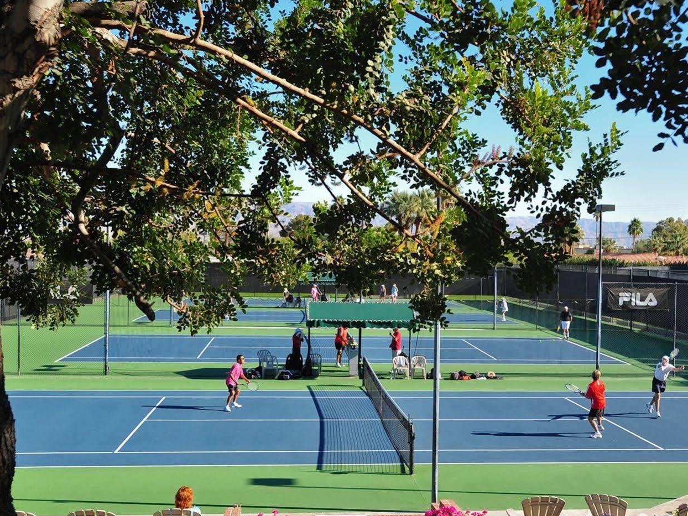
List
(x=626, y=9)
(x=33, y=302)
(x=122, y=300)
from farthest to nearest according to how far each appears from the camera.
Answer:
(x=122, y=300) > (x=33, y=302) > (x=626, y=9)

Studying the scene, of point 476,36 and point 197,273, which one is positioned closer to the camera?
point 476,36

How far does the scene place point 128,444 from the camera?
18.5 meters

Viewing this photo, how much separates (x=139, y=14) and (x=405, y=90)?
3304 millimetres

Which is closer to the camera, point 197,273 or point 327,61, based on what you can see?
point 327,61

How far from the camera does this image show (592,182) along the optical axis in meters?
6.86

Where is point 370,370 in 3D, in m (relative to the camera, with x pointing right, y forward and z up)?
(0.88, 24.43, -3.71)

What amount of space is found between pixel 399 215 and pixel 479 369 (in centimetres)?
2259

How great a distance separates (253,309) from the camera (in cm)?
5205

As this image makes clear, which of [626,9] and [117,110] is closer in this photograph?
[626,9]

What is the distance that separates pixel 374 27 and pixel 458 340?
108ft

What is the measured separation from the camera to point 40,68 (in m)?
4.30

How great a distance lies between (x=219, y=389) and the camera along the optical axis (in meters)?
25.5

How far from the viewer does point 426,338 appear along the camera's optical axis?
40292 mm

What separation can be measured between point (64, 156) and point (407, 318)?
19.4 meters

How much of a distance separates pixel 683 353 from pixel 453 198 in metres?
31.1

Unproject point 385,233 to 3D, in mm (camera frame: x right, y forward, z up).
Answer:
(463, 8254, 275)

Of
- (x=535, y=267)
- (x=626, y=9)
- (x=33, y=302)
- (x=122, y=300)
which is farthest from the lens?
(x=122, y=300)

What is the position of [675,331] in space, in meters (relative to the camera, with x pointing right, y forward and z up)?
(12.95, 29.12, -2.88)

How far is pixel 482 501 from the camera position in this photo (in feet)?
47.4

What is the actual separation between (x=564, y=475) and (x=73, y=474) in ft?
35.1

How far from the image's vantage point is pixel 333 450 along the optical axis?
1812 cm

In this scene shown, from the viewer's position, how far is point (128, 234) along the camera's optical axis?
9.35m
